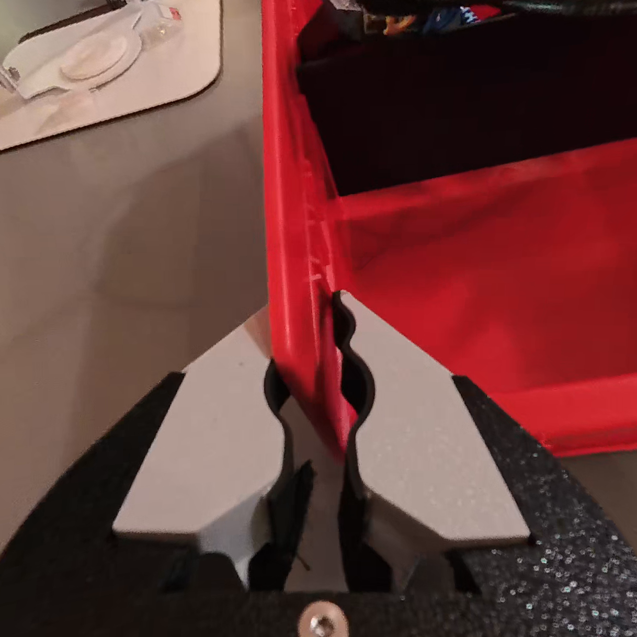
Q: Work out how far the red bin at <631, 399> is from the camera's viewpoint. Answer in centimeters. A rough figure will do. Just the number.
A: 11
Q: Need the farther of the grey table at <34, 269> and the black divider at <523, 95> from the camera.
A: grey table
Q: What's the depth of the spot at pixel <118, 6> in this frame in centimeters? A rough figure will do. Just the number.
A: 44
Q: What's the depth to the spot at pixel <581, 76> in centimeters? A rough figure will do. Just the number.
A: 18
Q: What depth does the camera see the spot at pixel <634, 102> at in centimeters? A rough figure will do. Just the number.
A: 19
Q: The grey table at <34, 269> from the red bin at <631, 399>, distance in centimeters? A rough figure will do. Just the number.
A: 33
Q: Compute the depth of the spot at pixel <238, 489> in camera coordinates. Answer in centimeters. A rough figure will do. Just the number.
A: 7
